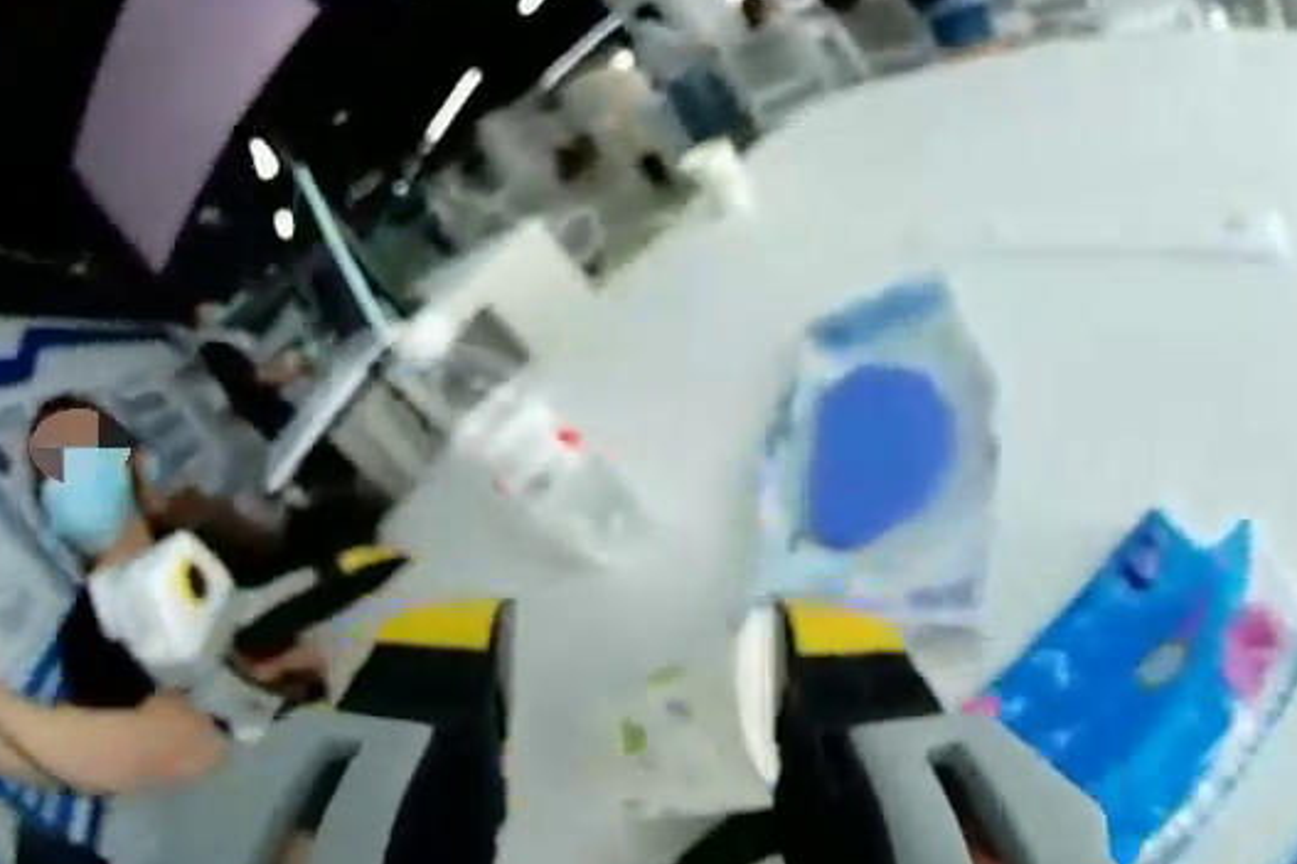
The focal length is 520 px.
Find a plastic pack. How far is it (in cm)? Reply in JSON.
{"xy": [879, 454], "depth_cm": 22.9}
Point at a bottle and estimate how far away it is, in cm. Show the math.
Position in the image: (500, 424)
Edges: (487, 471), (551, 406)
Size in pixels = √((551 - 487)² + (471 - 406)²) = 91 px
Actual size ≈ 4.8 cm
Depth = focal length · actual size / size in pixels = 520 · 4.8 / 91 = 27.4 cm
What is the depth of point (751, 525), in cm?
26.1
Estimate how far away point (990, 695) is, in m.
0.121
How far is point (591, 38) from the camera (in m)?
4.285
